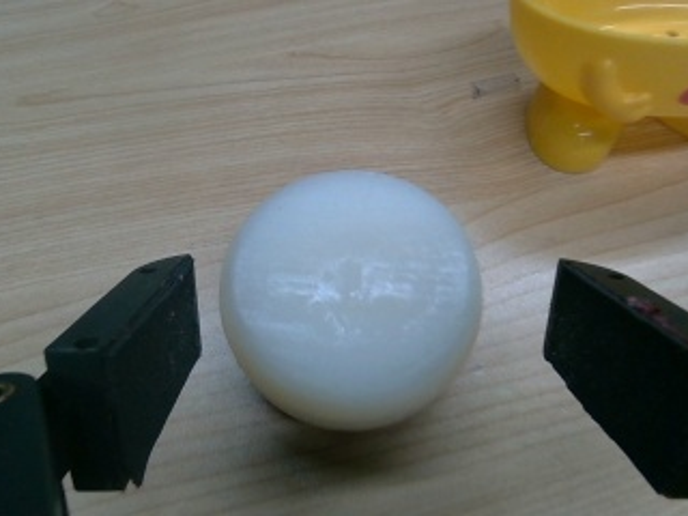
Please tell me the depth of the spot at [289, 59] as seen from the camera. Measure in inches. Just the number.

8.0

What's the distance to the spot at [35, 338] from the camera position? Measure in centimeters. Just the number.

13.9

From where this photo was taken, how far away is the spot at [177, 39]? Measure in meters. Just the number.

0.211

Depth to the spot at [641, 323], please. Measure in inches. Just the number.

2.9

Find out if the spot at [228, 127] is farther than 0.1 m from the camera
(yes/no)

yes

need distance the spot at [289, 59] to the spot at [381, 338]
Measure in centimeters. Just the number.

15.0

